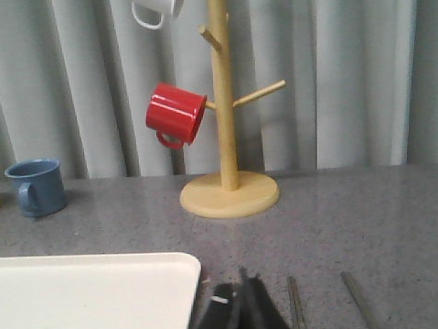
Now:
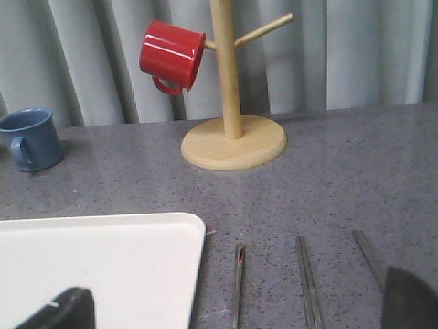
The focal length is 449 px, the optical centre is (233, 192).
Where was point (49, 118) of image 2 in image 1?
[57, 167]
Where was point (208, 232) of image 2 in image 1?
[204, 271]
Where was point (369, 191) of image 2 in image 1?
[357, 238]
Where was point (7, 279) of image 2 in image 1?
[7, 310]
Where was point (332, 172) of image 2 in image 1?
[322, 221]
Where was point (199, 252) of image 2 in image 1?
[194, 288]
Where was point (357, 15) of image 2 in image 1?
[344, 83]
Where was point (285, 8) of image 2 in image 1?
[279, 75]
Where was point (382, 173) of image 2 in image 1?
[369, 223]
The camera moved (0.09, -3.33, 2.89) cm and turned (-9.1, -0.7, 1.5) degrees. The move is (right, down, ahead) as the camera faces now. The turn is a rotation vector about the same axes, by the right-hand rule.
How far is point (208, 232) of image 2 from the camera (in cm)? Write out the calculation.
Same point in image 1: (204, 271)
Lens distortion: small
With the camera's turn undone = (204, 271) rotated by (9.1, 0.7, -1.5) degrees = (211, 200)
Parallax in y = 200 − 232 = -32 px
Pixels from centre = 200 − 192 = 8 px
Depth = (focal length × move down − pixels from centre × move ahead) ÷ parallax = (449 × (-3.33) − 8 × 2.89) ÷ (-32) = (-1495.17 − 23.12) ÷ (-32) = -1518.29 ÷ (-32) = 47.4 cm
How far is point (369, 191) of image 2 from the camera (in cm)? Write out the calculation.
Same point in image 1: (357, 238)
Lens distortion: small
With the camera's turn undone = (357, 238) rotated by (9.1, 0.7, -1.5) degrees = (363, 163)
Parallax in y = 163 − 191 = -28 px
Pixels from centre = 163 − 192 = -29 px
Depth = (focal length × move down − pixels from centre × move ahead) ÷ parallax = (449 × (-3.33) − (-29) × 2.89) ÷ (-28) = (-1495.17 − (-83.81)) ÷ (-28) = -1411.36 ÷ (-28) = 50.4 cm
